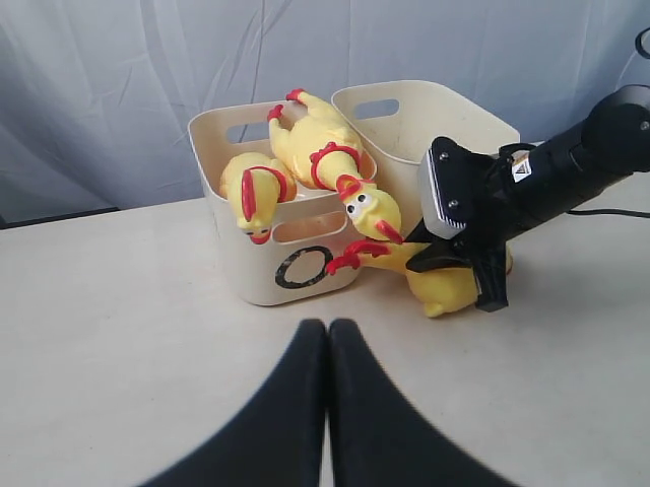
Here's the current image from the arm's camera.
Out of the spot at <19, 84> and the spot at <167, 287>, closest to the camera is the spot at <167, 287>.
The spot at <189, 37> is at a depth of 757mm.
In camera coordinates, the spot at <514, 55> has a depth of 918mm.
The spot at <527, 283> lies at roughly 599mm from the camera.
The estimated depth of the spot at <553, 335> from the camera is 533mm.
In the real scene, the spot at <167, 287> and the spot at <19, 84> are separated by 434mm, point to point.
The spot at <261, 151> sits 702mm from the camera.
